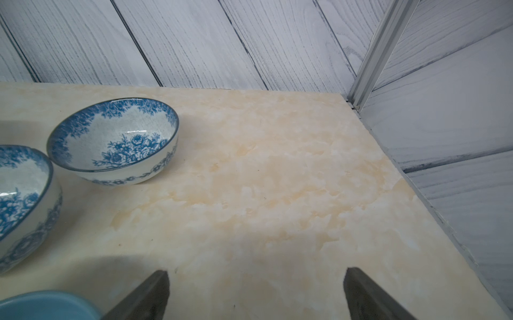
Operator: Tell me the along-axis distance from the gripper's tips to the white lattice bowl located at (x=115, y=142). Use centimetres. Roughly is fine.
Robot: 15
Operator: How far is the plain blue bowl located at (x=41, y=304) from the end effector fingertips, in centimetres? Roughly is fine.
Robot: 13
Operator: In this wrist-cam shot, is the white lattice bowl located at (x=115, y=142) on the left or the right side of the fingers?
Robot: left
